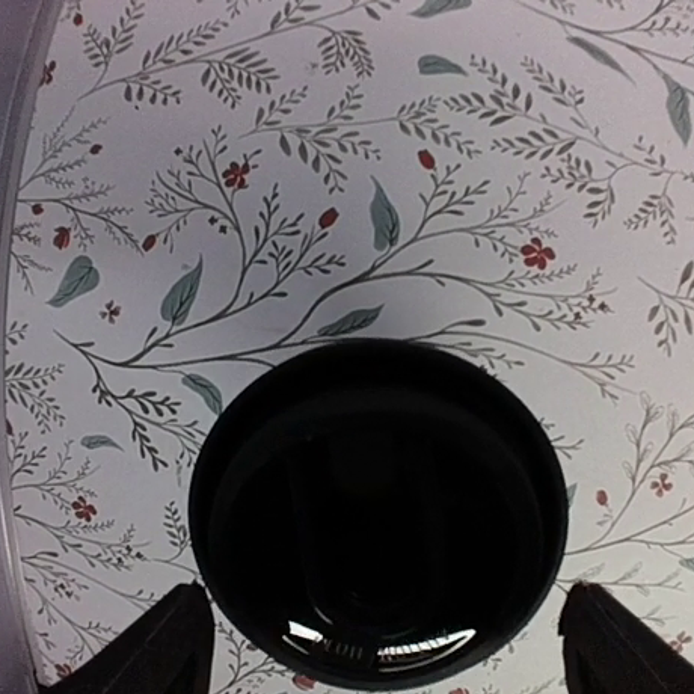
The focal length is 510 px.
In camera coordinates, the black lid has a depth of 10 cm.
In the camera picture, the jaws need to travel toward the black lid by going up.
